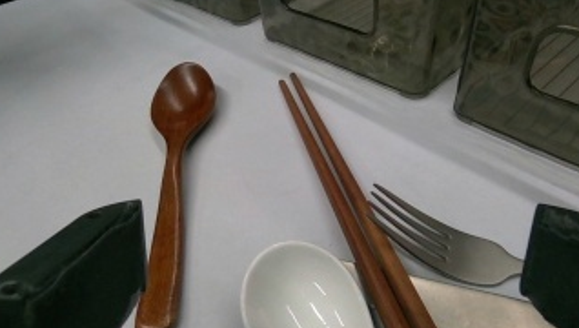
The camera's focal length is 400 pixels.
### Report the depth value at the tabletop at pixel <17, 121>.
From the lens, the tabletop at pixel <17, 121> is about 285 millimetres away.

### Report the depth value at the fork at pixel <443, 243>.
From the lens, the fork at pixel <443, 243> is about 163 millimetres away.

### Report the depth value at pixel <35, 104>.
From the lens, pixel <35, 104> is about 299 millimetres away.

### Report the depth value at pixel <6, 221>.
From the lens, pixel <6, 221> is about 211 millimetres away.

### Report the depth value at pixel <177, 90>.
From the lens, pixel <177, 90> is about 247 millimetres away.

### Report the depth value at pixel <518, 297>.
From the lens, pixel <518, 297> is about 144 millimetres away.

